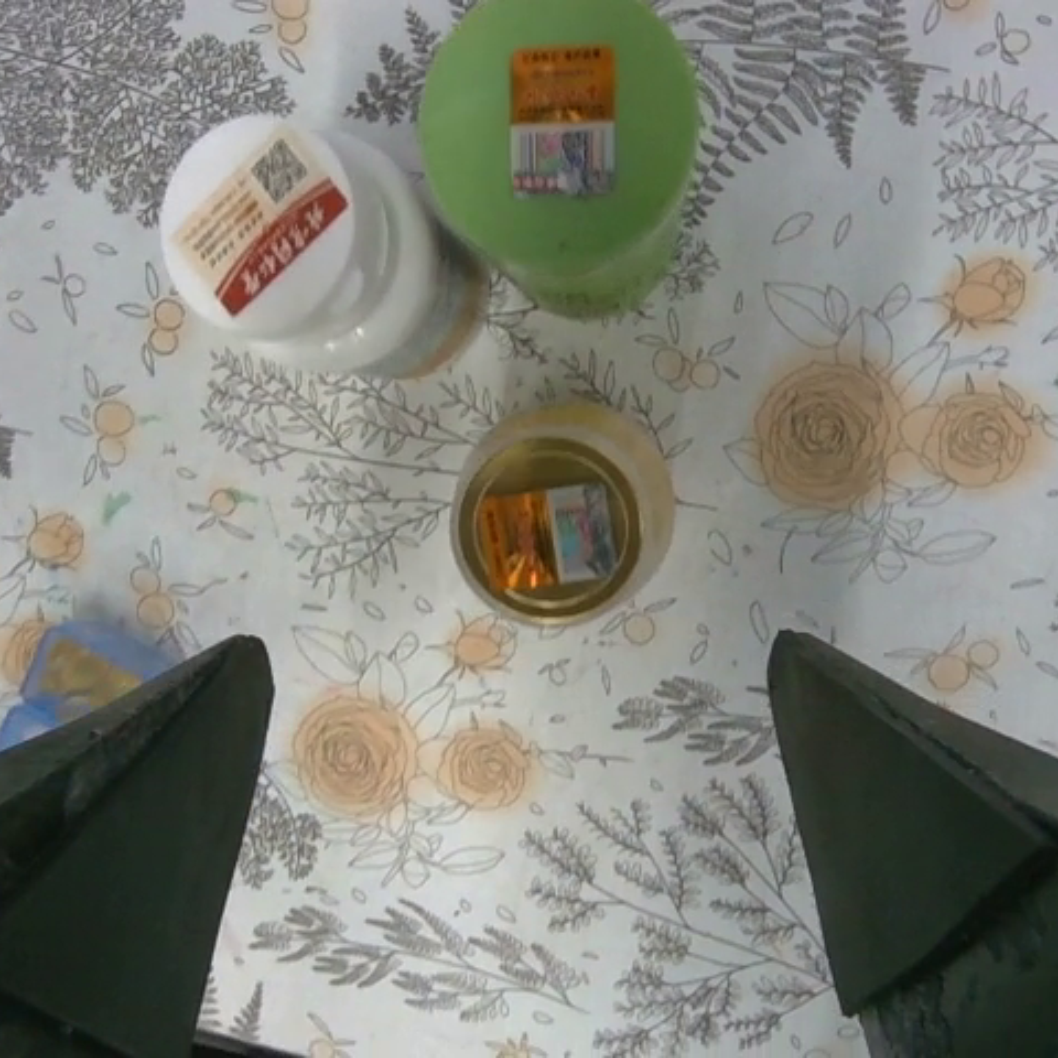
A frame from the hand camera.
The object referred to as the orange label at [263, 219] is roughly 1 inch long.
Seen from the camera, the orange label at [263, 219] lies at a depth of 7 inches.
